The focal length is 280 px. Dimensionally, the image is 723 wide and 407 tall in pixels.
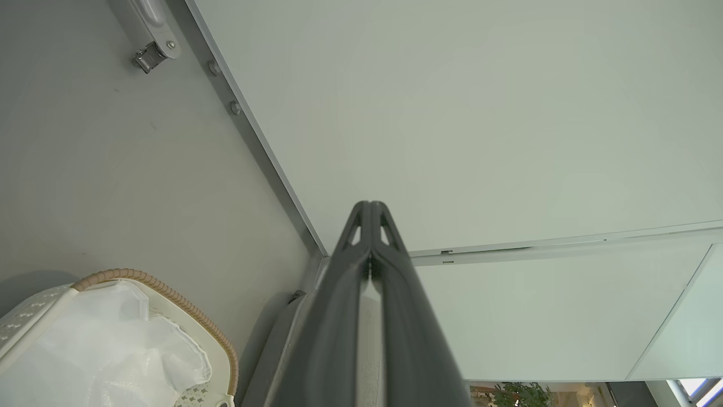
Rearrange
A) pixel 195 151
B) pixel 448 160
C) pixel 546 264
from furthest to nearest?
pixel 546 264, pixel 448 160, pixel 195 151

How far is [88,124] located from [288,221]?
52.9 cm

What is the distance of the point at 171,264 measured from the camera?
464 millimetres

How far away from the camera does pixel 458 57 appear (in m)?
0.518

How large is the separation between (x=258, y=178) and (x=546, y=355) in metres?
1.259

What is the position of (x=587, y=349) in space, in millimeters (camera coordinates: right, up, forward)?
(858, -581, 1008)

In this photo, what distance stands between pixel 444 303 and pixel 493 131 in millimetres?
658

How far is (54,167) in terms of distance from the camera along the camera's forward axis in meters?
0.324

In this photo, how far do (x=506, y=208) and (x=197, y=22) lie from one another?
82.0 cm

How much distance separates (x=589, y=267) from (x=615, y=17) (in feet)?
2.102

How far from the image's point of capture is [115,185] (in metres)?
0.394

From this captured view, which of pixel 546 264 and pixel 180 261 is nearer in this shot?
pixel 180 261

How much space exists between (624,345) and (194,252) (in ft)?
4.646

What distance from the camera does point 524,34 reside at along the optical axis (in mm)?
472

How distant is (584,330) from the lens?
3.092 ft

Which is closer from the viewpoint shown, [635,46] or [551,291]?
[635,46]

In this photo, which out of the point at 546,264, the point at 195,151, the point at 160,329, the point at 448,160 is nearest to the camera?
the point at 160,329

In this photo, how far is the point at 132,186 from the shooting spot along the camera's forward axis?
0.416 meters

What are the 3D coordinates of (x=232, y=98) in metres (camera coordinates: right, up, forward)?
(-0.299, 0.230, 0.652)

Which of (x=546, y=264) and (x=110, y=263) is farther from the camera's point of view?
(x=546, y=264)

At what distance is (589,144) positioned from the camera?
0.565m

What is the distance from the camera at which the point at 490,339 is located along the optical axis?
3.541 feet

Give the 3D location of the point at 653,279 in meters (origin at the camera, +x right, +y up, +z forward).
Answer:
(0.832, -0.237, 0.742)
